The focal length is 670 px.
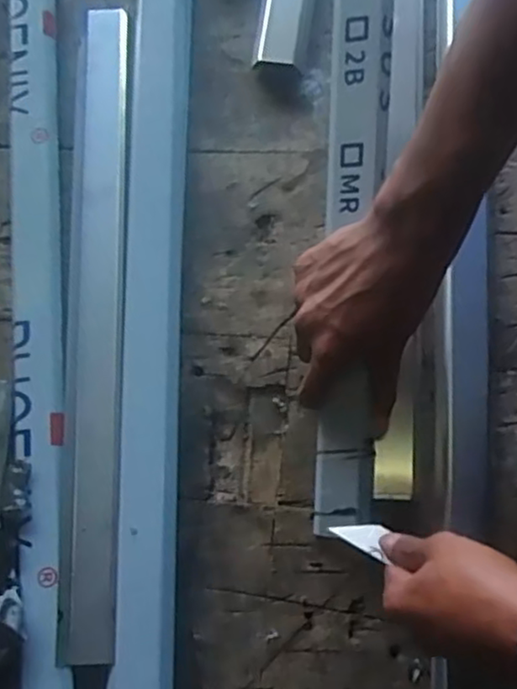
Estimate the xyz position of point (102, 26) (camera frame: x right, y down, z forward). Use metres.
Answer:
(-0.135, -0.272, 0.637)

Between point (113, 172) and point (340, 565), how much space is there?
370mm

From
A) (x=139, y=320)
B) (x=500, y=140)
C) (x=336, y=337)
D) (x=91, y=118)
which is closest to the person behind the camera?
(x=500, y=140)

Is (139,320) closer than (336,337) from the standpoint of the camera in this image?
No

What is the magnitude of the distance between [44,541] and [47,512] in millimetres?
21

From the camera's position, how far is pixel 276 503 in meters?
0.49

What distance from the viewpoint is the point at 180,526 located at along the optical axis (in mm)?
490

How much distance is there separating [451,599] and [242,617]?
0.575 feet

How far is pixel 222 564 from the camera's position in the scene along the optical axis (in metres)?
0.48

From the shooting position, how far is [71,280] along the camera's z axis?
0.56 meters

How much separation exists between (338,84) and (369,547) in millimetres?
318

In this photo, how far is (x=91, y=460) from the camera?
1.643ft

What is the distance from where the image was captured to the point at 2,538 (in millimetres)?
479

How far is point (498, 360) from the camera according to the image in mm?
516

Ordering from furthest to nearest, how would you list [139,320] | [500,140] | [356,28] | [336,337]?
[139,320] > [356,28] > [336,337] > [500,140]

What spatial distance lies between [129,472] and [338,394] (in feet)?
0.54

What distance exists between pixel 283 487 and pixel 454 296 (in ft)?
0.64

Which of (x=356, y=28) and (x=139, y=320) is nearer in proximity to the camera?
(x=356, y=28)

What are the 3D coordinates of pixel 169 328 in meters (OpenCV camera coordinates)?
(-0.069, -0.011, 0.539)

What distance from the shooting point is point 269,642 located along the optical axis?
46.0 cm

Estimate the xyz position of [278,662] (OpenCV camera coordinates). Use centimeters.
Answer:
(1.4, 22.7, 45.5)

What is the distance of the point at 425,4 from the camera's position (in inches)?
24.58

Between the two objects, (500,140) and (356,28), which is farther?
(356,28)
